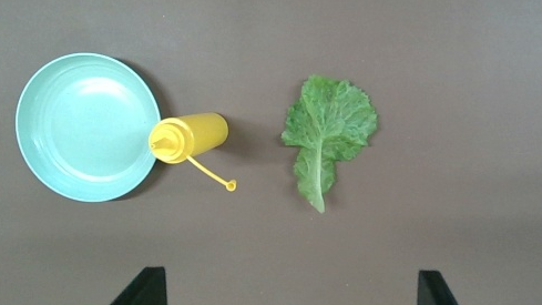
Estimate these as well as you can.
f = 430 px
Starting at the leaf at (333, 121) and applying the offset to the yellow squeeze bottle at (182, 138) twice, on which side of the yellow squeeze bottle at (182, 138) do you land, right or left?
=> left
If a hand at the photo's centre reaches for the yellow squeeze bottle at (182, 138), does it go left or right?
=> left
